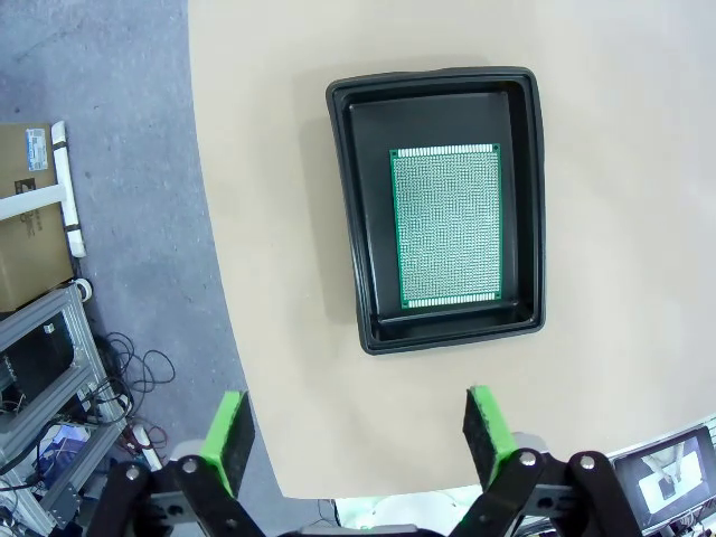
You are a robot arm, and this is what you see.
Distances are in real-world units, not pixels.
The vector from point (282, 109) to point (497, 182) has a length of 16.3cm.
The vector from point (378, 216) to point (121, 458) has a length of 187.3cm.
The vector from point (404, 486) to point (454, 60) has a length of 39.1cm.
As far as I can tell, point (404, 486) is 37.6cm from the camera.
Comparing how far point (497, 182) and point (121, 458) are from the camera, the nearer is point (497, 182).
